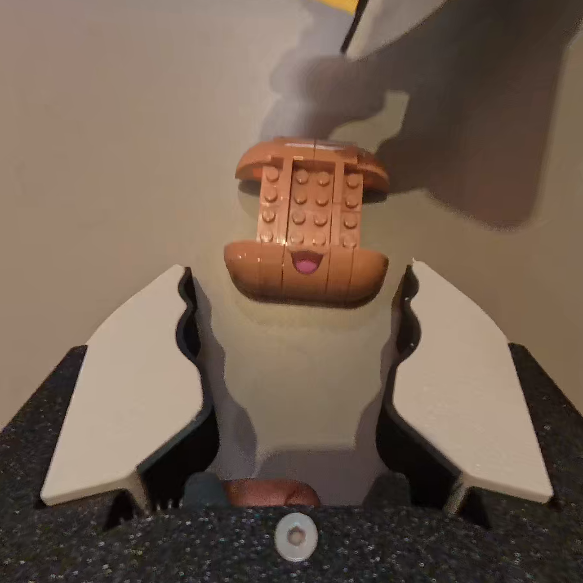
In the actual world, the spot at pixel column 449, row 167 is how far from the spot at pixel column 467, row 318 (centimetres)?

8.9 cm.

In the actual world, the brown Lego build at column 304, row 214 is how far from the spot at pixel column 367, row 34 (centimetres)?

5.7 cm.

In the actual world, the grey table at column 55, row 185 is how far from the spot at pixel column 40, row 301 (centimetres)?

5.0 cm.

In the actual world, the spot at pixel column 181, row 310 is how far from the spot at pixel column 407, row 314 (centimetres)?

6.2 cm.

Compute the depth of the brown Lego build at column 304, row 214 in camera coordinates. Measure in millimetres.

134 mm.

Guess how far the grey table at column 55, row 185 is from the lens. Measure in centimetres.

15.7 cm.

